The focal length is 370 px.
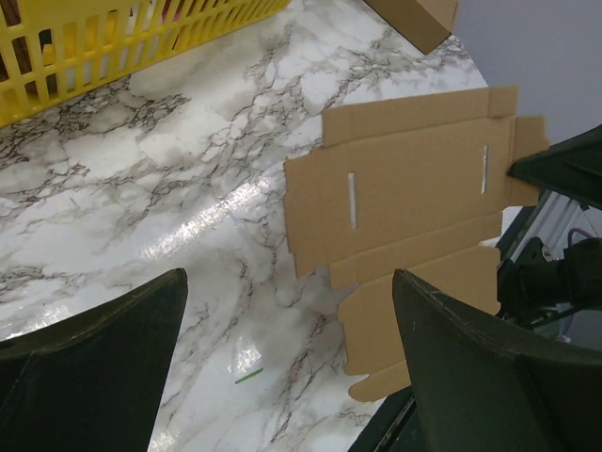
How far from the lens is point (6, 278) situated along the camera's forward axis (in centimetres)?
26.1

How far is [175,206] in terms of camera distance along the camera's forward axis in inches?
13.20

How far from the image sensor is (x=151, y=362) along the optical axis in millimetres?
115

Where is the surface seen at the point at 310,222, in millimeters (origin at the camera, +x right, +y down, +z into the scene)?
(5, -5, 234)

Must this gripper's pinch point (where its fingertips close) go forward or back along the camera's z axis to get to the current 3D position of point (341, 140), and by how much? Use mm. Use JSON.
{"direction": "forward", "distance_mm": 87}

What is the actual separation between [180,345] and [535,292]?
49.9cm

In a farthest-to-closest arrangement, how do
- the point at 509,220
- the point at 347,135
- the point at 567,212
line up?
the point at 567,212 → the point at 509,220 → the point at 347,135

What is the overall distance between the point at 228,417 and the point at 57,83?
0.30 metres

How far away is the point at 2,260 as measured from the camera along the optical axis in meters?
0.26

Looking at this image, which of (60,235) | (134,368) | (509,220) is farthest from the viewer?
(509,220)

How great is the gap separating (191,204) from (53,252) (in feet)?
0.38

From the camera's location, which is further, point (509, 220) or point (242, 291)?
point (509, 220)

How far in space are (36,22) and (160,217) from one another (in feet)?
0.53

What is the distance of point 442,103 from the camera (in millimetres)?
262

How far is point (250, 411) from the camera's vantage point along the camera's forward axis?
1.057ft

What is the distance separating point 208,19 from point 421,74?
373 mm

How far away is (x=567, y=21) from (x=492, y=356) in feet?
2.51

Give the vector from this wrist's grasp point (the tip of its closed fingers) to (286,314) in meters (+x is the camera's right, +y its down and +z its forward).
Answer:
(-0.010, 0.063, 0.214)

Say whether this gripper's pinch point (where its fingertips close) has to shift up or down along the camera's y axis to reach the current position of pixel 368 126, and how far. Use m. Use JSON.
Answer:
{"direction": "up", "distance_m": 0.087}

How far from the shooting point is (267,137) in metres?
0.41

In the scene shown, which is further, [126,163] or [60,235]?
[126,163]

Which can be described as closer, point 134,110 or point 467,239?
point 467,239

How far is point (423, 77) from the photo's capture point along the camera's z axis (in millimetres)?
587

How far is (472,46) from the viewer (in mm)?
712

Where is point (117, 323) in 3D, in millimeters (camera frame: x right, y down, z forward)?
(-48, 24, 94)

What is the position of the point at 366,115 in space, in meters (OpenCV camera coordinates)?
(0.041, -0.075, 0.239)

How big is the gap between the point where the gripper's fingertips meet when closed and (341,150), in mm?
118
